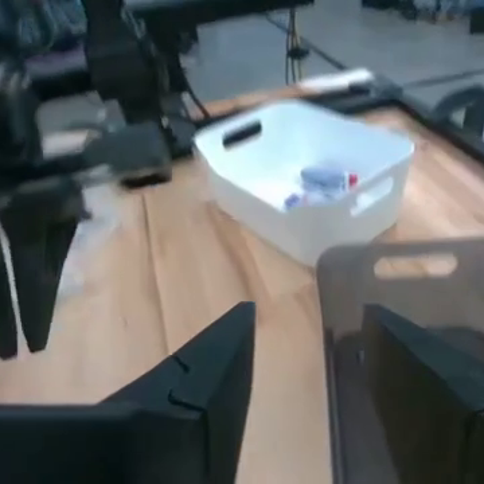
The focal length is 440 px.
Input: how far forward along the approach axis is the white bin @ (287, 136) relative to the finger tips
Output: About 40.0 centimetres, forward only.
